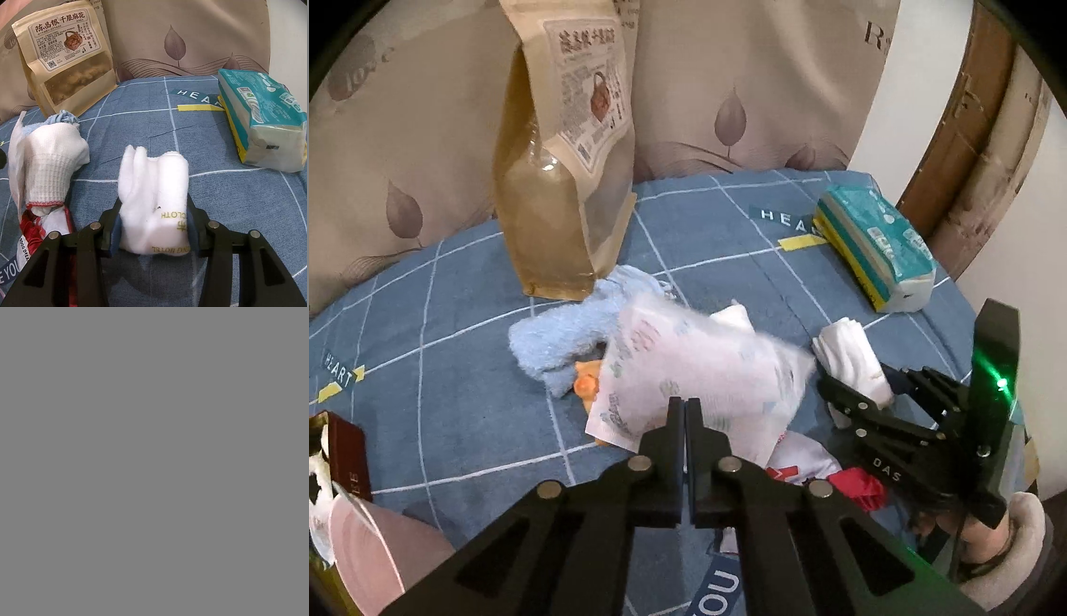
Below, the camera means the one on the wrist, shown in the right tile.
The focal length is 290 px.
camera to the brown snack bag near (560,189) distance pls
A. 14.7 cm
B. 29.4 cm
A.
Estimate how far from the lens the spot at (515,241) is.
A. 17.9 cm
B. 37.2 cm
A.
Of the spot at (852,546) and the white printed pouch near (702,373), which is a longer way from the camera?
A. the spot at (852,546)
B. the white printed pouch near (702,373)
B.
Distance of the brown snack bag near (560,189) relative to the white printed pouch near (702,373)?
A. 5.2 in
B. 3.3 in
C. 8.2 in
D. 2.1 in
A.
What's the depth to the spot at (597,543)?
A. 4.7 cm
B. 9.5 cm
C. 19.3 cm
A.
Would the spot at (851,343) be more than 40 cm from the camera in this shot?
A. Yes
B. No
B.
